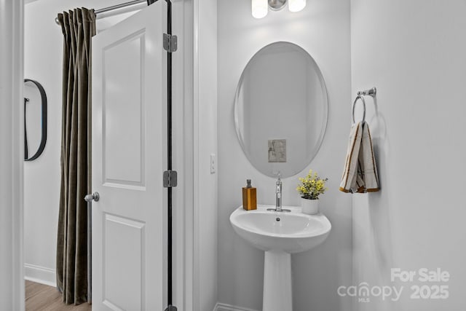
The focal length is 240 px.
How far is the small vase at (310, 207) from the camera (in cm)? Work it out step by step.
Endpoints: (301, 206), (319, 206)
Actual size: about 11.6 cm
Size in the image = 319 - 301 = 18 px
Depth = focal length * actual size / size in the image = 240 * 11.6 / 18 = 154.7 cm
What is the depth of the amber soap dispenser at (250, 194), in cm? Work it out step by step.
Endpoints: (248, 179), (249, 210)
Actual size: about 21.4 cm
Size in the image = sqrt((249 - 248)^2 + (210 - 179)^2) = 31 px
Depth = focal length * actual size / size in the image = 240 * 21.4 / 31 = 165.7 cm
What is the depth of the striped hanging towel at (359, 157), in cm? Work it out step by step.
Endpoints: (359, 121), (359, 192)
Actual size: about 33.4 cm
Size in the image = 192 - 121 = 71 px
Depth = focal length * actual size / size in the image = 240 * 33.4 / 71 = 112.9 cm
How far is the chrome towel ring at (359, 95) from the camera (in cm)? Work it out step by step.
Endpoints: (373, 87), (353, 122)
Actual size: about 19.6 cm
Size in the image = sqrt((373 - 353)^2 + (122 - 87)^2) = 40 px
Depth = focal length * actual size / size in the image = 240 * 19.6 / 40 = 117.6 cm
